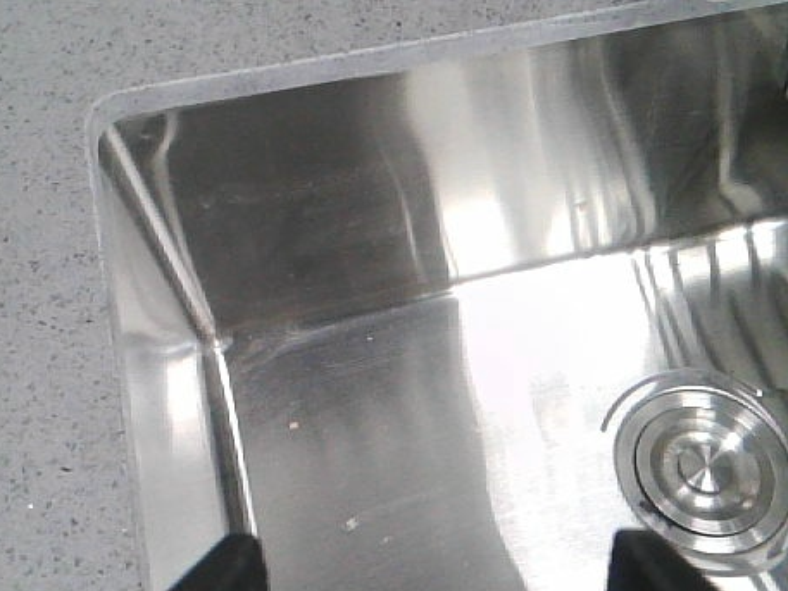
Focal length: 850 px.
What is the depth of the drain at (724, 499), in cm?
50.6
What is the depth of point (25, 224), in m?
0.342
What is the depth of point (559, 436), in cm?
52.3
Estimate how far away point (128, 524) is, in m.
0.285
